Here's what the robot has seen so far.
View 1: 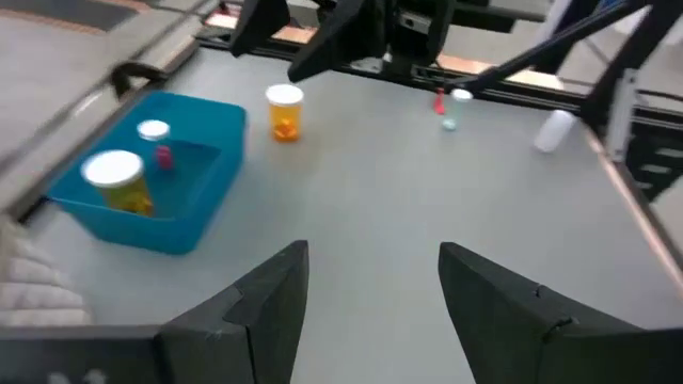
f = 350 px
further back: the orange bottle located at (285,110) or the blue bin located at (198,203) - the orange bottle
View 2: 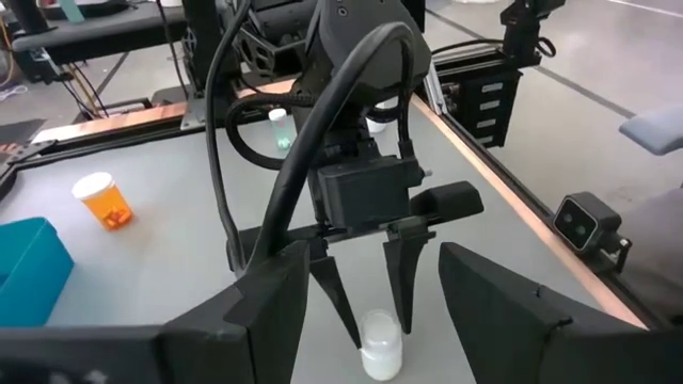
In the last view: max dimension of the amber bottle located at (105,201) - 3 in
